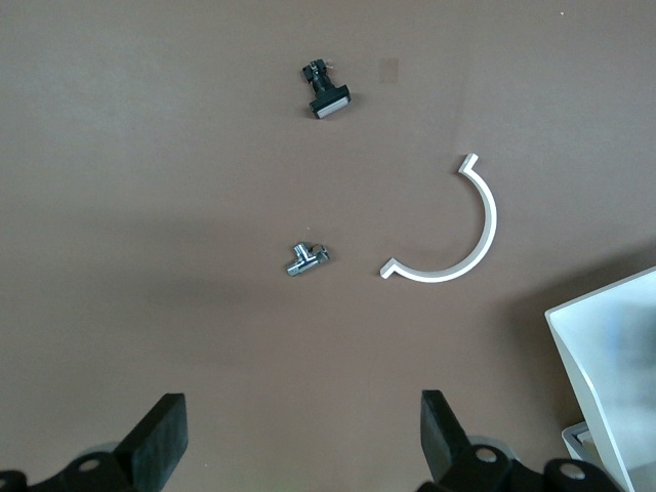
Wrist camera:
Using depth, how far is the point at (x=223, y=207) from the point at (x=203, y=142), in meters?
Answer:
Roughly 0.088 meters
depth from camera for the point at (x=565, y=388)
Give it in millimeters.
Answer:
Roughly 570 millimeters
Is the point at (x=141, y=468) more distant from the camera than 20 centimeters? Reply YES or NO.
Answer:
NO
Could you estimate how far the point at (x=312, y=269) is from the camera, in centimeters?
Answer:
Roughly 54.9 centimeters
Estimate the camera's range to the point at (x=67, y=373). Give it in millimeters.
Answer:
Roughly 597 millimeters
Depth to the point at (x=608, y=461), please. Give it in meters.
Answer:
Roughly 0.452 meters
